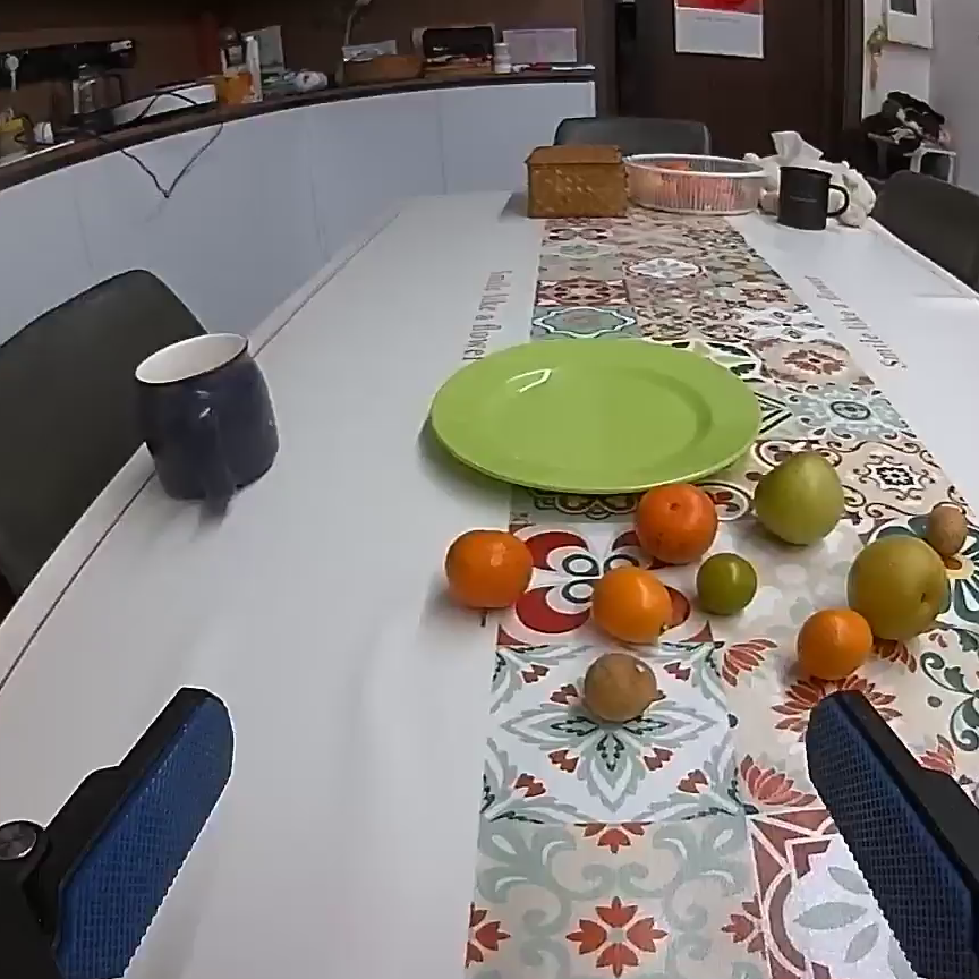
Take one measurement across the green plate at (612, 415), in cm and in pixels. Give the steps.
Real size ≈ 21.7 cm
Opposite edges: (431, 415), (757, 415)
Size in the image = 757 − 431 = 326 px
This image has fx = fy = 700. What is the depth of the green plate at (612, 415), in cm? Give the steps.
Distance = focal length × real size ÷ size in the image = 700 × 21.7 ÷ 326 = 46.6 cm
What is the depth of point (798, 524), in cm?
33.9
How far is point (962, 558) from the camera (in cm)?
33.9
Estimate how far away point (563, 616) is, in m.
0.328
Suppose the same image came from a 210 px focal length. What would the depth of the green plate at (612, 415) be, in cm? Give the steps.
Distance = focal length × real size ÷ size in the image = 210 × 21.7 ÷ 326 = 14.0 cm
